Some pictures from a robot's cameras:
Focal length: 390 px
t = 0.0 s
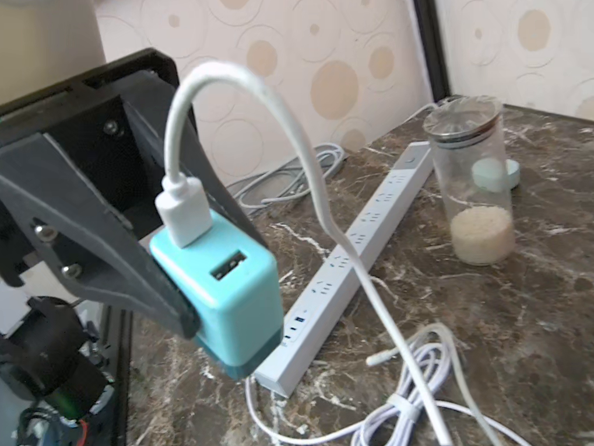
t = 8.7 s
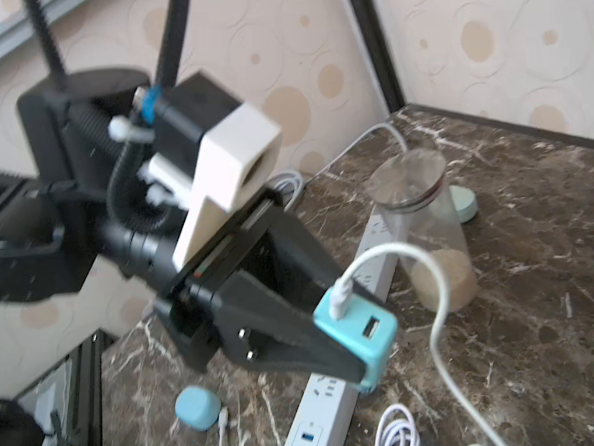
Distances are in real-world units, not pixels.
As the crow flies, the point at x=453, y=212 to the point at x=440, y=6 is 41.0 centimetres.
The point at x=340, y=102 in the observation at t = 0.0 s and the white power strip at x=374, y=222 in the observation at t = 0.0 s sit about 37.3 centimetres from each other.
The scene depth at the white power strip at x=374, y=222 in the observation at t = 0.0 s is 51.7 centimetres.
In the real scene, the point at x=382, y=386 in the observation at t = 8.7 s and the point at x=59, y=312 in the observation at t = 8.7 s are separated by 60.9 centimetres, point to point.
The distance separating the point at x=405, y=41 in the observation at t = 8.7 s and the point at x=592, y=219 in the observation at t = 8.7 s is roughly 45.3 centimetres.
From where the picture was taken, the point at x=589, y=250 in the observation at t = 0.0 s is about 38.5 centimetres away.
